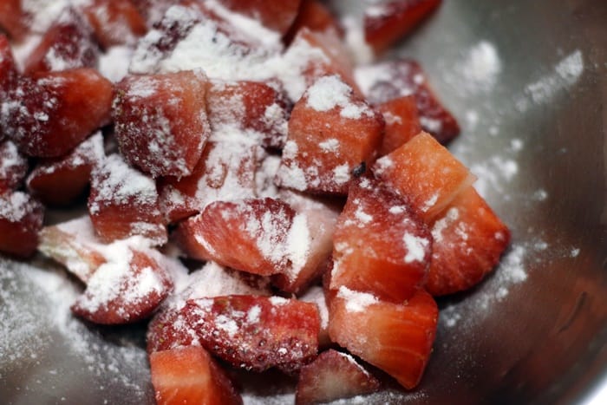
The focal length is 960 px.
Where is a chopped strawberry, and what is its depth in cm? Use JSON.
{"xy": [256, 329], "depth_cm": 18.0}
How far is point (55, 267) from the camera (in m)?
0.20
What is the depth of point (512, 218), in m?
0.20
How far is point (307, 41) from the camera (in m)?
0.21
